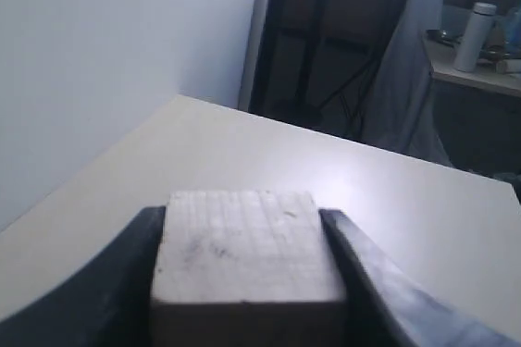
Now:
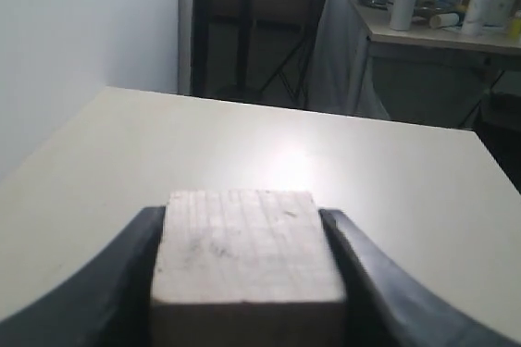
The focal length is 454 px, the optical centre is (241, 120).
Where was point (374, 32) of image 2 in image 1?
[436, 70]
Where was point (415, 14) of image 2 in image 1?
[481, 56]
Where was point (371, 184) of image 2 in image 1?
[399, 220]
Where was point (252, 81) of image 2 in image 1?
[311, 97]
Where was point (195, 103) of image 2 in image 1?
[252, 120]
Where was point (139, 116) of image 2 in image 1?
[202, 126]
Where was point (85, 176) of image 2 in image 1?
[153, 173]
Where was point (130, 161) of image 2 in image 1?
[190, 166]
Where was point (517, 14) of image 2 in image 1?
out of view
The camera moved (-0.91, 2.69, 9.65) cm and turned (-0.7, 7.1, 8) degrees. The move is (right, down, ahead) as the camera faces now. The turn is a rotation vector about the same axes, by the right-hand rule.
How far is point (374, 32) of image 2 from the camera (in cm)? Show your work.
Same point in image 1: (436, 70)
Lens distortion: small
With the camera's turn undone = (436, 70) rotated by (0.7, -7.1, -8) degrees = (364, 45)
Shift in y = 45 - 32 = 13 px
Pixels from centre = 45 - 120 = -75 px
Depth = (focal length · move down - pixels from centre · move ahead) / shift = (454 · 2.69 - (-75) · 9.65) / 13 = (1221.26 - (-723.75)) / 13 = 1945.01 / 13 = 149.6 cm
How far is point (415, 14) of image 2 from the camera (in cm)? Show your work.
Same point in image 1: (481, 56)
Lens distortion: small
With the camera's turn undone = (481, 56) rotated by (0.7, -7.1, -8) degrees = (403, 27)
Shift in y = 27 - 14 = 13 px
Pixels from centre = 27 - 120 = -93 px
Depth = (focal length · move down - pixels from centre · move ahead) / shift = (454 · 2.69 - (-93) · 9.65) / 13 = (1221.26 - (-897.45)) / 13 = 2118.71 / 13 = 163.0 cm
